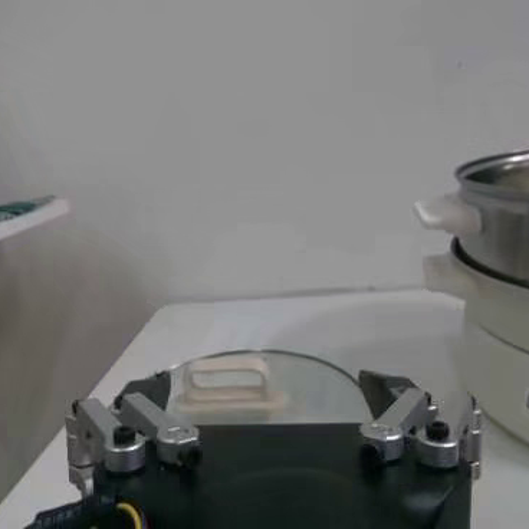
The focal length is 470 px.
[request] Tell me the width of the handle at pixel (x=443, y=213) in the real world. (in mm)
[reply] 52mm
